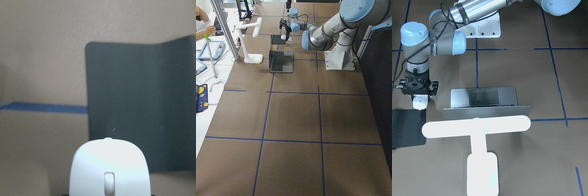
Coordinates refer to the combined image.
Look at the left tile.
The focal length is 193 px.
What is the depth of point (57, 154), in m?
0.21
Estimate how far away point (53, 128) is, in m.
0.22
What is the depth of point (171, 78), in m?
0.25
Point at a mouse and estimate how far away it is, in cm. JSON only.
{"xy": [107, 170], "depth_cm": 13.5}
